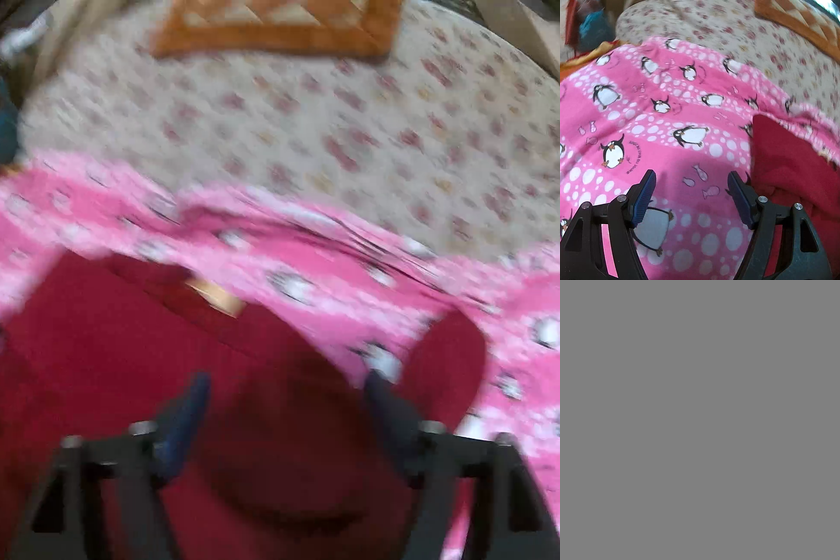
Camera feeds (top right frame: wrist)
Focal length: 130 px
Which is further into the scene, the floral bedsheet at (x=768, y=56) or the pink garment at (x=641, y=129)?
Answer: the floral bedsheet
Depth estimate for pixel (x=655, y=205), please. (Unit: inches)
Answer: approx. 4.6 in
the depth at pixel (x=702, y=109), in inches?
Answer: approx. 10.7 in
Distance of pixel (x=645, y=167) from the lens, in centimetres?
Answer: approx. 15.5 cm
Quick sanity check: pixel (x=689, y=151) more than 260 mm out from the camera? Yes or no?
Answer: no
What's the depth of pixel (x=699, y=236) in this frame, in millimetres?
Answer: approx. 102 mm
